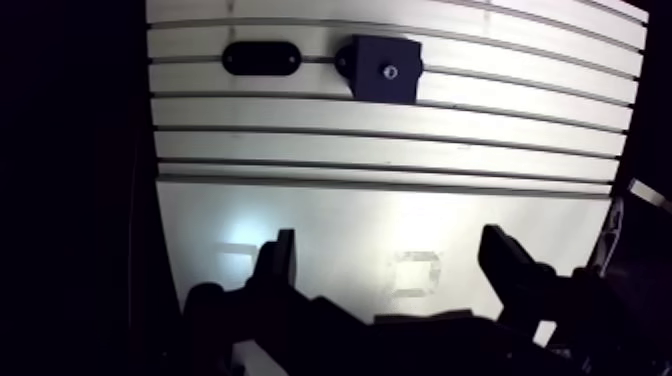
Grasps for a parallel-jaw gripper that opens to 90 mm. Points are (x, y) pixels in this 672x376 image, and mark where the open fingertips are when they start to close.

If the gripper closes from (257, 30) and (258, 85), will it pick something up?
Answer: Yes

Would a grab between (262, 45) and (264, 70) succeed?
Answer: No

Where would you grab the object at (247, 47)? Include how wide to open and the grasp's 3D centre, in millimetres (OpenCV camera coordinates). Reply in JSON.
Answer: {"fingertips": [[258, 37], [259, 78]], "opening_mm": 56, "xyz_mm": [-83, -176, 479]}

